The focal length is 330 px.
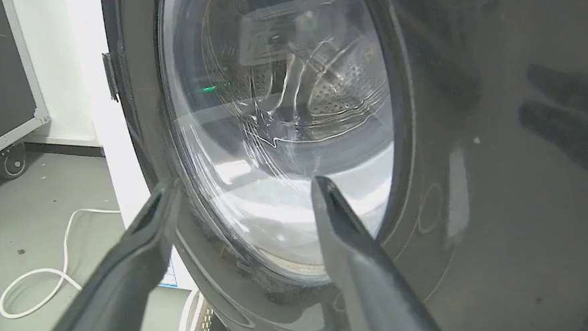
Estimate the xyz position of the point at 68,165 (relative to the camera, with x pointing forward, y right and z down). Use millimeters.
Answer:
(1115, -840, 1)

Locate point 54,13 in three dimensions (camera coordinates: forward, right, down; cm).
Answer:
(90.7, -73.4, -46.9)

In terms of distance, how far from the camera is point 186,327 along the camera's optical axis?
0.436 meters

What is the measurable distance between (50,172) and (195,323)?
38.29 inches

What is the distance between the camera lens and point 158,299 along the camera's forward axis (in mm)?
650

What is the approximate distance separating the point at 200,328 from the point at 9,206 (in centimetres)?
85.5

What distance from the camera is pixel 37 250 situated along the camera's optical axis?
751 millimetres

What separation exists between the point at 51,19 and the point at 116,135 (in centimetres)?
77.5

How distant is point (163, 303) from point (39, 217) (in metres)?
0.536

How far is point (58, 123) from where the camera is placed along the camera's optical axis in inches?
43.33

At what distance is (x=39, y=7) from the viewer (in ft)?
2.947

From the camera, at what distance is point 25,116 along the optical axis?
0.999 metres

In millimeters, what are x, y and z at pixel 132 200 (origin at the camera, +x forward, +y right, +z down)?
(532, -279, 62)

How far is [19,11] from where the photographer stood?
90.5cm

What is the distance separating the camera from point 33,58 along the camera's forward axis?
0.979 m

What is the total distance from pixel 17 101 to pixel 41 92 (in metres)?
0.093

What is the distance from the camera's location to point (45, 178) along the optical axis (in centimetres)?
103.3
